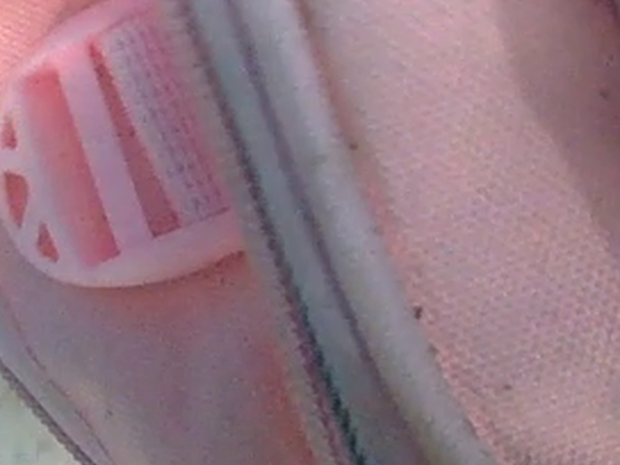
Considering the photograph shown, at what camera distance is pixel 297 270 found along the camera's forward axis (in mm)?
71

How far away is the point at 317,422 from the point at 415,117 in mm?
26

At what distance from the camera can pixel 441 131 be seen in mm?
70

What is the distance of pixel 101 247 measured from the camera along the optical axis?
87mm

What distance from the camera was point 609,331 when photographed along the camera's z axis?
0.224 ft

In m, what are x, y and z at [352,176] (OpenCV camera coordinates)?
(0.003, -0.004, 0.070)

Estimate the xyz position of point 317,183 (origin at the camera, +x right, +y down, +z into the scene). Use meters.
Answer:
(0.001, -0.004, 0.069)

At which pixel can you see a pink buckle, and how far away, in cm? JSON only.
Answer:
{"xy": [115, 165], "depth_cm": 8.6}

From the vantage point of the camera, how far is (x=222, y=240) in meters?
0.085

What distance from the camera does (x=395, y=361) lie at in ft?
0.226

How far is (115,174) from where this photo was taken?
3.40 inches

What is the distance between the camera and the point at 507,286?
6.9 cm
